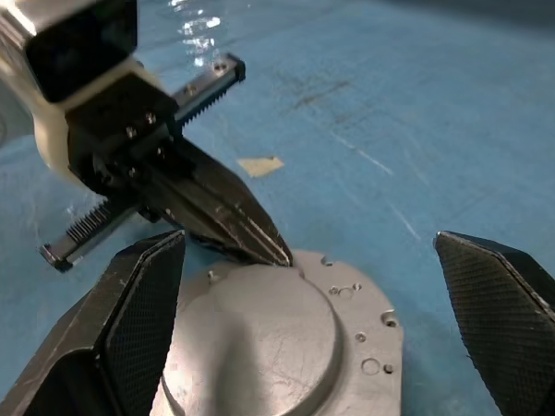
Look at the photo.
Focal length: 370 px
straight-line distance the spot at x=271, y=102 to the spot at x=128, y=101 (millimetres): 181
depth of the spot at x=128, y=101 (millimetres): 139
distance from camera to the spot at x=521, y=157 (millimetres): 209
